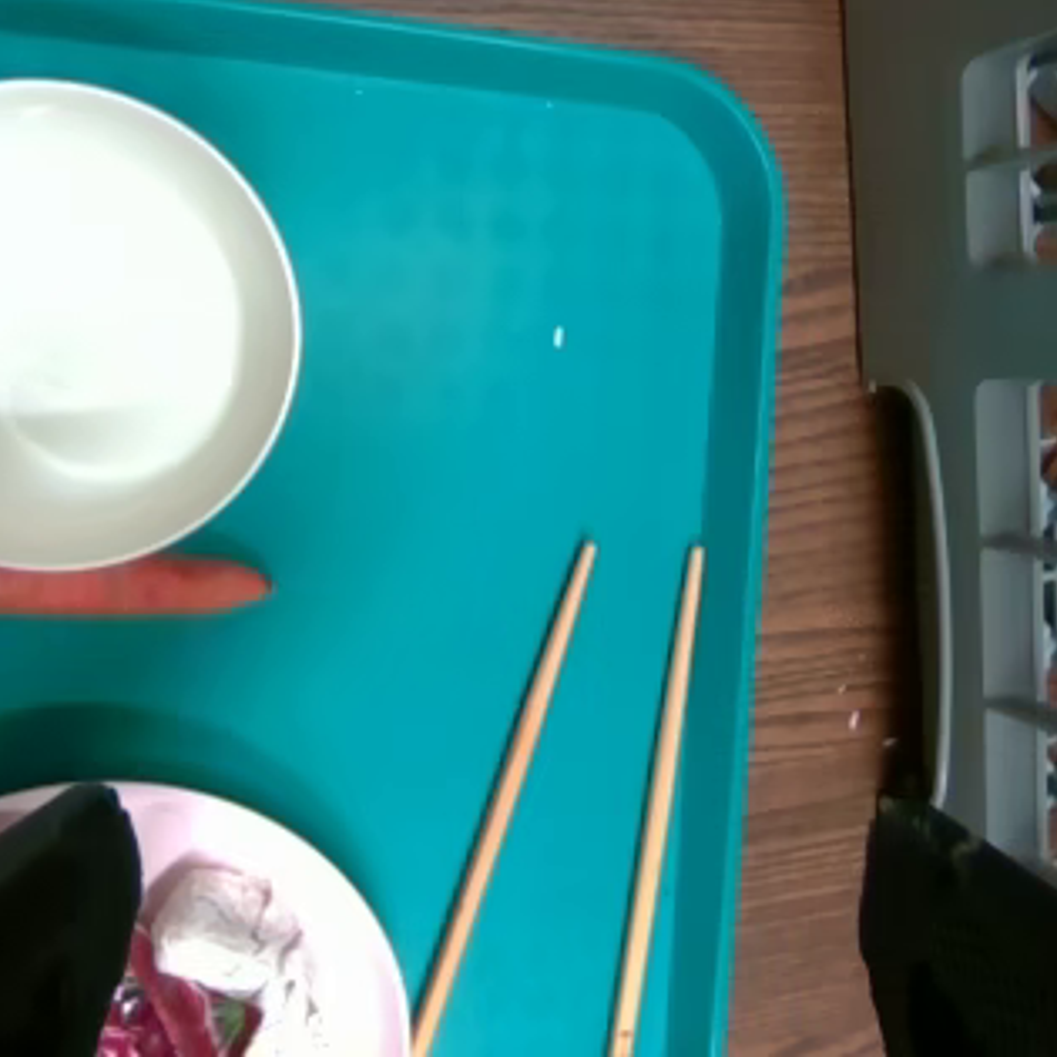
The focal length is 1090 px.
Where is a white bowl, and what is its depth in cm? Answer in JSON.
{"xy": [41, 296], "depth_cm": 29.9}
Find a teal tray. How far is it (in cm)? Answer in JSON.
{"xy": [518, 186], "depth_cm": 34.2}
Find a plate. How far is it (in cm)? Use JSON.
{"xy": [199, 827], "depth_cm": 31.4}
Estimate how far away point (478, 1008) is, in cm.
36.1
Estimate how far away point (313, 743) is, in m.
0.338
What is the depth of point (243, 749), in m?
0.332
